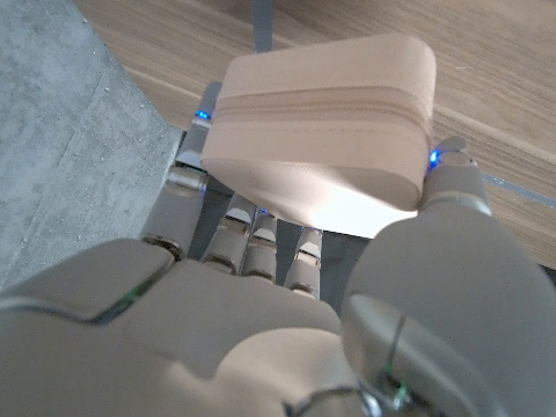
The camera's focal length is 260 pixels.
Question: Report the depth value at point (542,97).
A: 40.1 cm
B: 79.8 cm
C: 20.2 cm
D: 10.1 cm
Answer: C

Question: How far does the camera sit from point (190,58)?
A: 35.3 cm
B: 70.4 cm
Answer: A

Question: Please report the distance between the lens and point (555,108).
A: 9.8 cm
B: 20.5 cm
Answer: B

